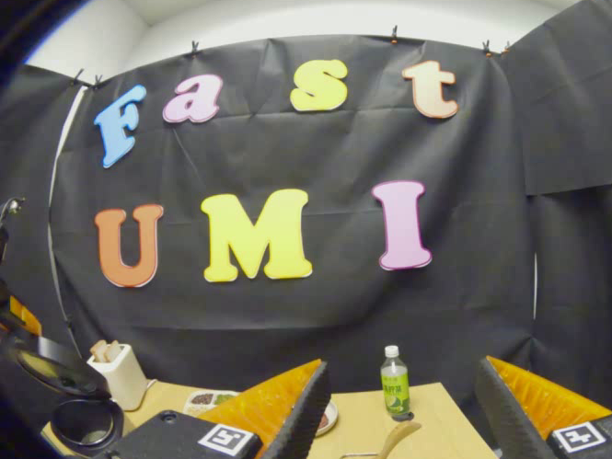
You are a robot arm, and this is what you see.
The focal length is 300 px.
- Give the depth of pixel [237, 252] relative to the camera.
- It's roughly 92.4 centimetres from the lens.
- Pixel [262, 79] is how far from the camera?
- 96.0 centimetres.
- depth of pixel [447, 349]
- Roughly 79.9 centimetres from the viewpoint.
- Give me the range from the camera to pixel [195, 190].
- About 94.2 centimetres.
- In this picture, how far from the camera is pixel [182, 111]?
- I'd say 95.1 centimetres.
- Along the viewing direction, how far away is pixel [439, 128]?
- Its depth is about 90.9 centimetres.
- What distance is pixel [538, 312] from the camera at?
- 72.4 centimetres, roughly.
